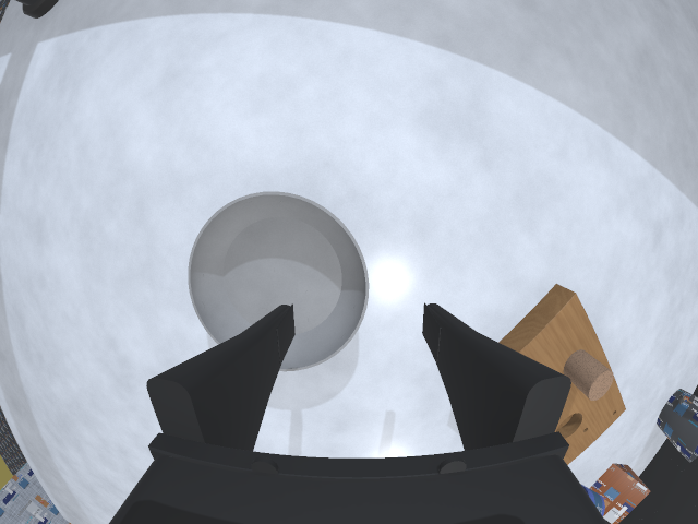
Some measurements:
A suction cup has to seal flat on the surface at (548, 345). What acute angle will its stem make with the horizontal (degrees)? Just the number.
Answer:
90
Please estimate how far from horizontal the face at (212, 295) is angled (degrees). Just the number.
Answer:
51
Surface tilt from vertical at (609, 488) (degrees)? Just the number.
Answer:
45
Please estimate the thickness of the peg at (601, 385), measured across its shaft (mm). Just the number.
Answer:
26
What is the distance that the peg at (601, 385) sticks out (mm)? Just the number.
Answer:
35
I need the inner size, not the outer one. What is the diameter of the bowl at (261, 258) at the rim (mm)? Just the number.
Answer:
106
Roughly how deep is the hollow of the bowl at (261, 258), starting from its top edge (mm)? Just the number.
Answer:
22
